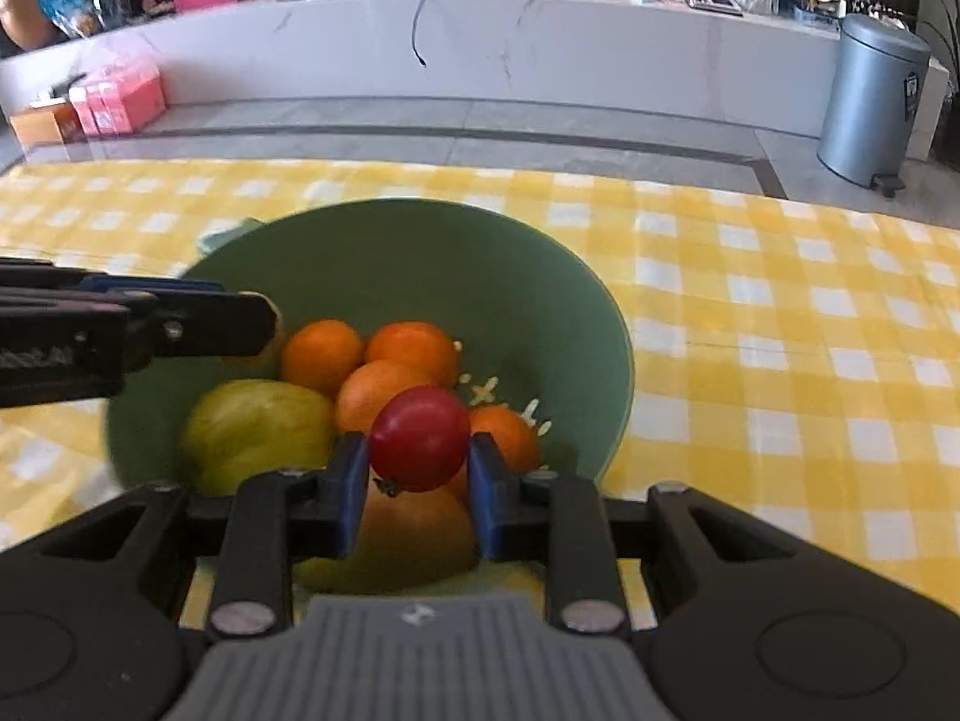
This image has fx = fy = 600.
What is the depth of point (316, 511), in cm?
9.5
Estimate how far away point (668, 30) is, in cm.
131.7
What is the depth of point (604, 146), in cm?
135.5
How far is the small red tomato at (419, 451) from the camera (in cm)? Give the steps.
True size ≈ 2.6 cm
Opposite edges: (419, 387), (419, 491)
Size in pixels = 491 − 387 = 104 px
Distance from the camera = focal length × true size / size in pixels = 600 × 2.6 / 104 = 15.0 cm
